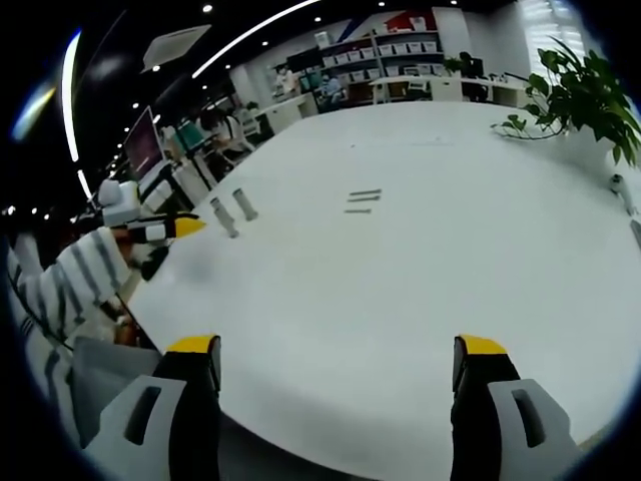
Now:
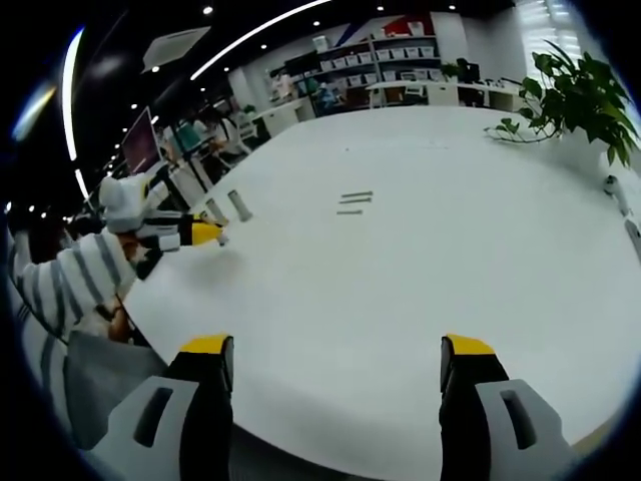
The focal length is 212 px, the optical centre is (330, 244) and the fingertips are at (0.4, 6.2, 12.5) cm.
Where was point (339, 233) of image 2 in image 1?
[346, 232]
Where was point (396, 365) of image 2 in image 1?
[405, 366]
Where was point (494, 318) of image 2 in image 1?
[501, 317]
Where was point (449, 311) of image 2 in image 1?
[455, 310]
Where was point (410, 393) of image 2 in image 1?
[419, 394]
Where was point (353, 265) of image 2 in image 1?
[362, 265]
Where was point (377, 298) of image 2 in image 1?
[386, 299]
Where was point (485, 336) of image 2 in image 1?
[494, 336]
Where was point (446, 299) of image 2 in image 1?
[454, 298]
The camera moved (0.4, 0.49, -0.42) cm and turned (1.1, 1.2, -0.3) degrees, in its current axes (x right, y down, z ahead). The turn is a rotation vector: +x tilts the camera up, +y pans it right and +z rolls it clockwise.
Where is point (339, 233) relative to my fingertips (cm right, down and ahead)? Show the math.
Match in image 1: (346, 232)
Lens distortion: small
Without the rotation = (346, 232) rotated by (-1.1, -1.2, 0.3) degrees = (342, 236)
Shift in x = 342 - 339 = 3 px, too small to triangulate
Depth by eye: about 29.4 cm
Right of the camera = (x - centre x) * depth / focal length = (339 - 330) * 29.4 / 212 = 1.2 cm
Down from the camera = (y - centre y) * depth / focal length = (233 - 244) * 29.4 / 212 = -1.5 cm
Offset = (right, down, depth) - fingertips = (1.2, -1.5, 29.4) - (0.4, 6.2, 12.5) = (0.8, -7.7, 16.9) cm
Between the fingers? no
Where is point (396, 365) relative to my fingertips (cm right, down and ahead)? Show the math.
Match in image 1: (405, 366)
Lens distortion: too large to triangulate
Depth by eye: about 15.4 cm
Right of the camera: about 5.6 cm
Down from the camera: about 10.3 cm
Offset = (right, down, depth) - fingertips = (5.6, 10.3, 15.4) - (0.4, 6.2, 12.5) = (5.2, 4.1, 2.9) cm
Between the fingers? no
